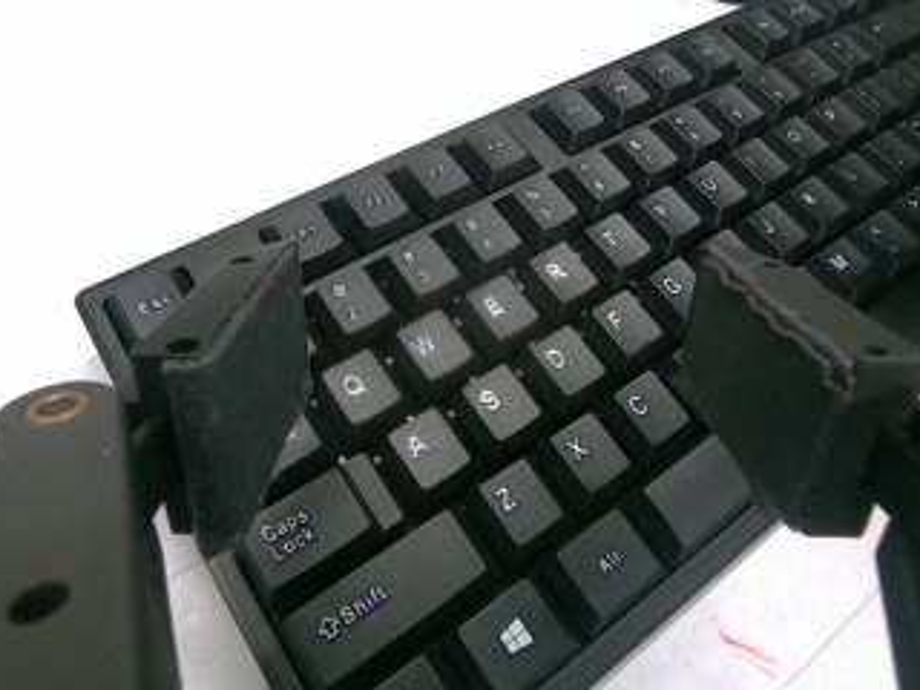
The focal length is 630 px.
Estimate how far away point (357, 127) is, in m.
0.195
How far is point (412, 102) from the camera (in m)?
0.203
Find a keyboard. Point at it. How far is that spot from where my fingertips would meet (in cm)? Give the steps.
Where the fingertips would meet: at (482, 318), depth ~ 10.8 cm
Keyboard: at (507, 513), depth ~ 12.5 cm
Forward = object depth - fingertip depth = 12.5 - 10.8 = 1.7 cm
Right of the fingertips ~ 0.6 cm
Down from the fingertips ~ 3.8 cm
Distance = sqrt(forward**2 + right**2 + down**2) = sqrt(1.7**2 + 0.6**2 + 3.8**2) = 4.2 cm
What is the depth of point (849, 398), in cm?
7.3
